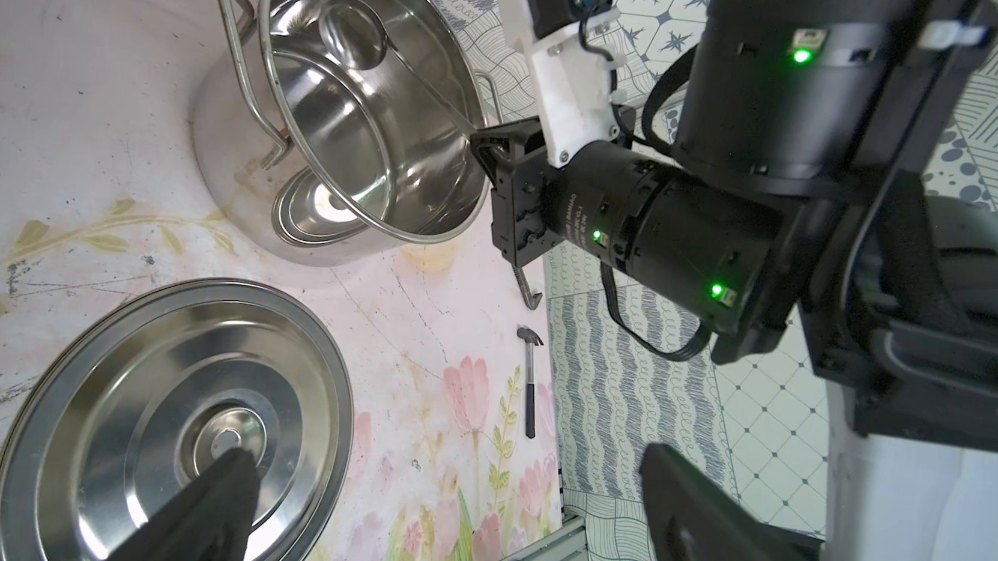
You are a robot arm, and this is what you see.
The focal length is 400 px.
**Question:** Which way, and how far, should the hand shift sideways to be centered on the steel pot near (x=321, y=182) (cm)? Positive means right.
**Answer:** -8.8

**Question:** please estimate depth for the pot lid near (x=209, y=367)
Answer in cm.
**Answer:** 34.5

**Question:** Sideways adjustment for the pot lid near (x=209, y=367) (cm)? Positive means right.
**Answer:** -20.3

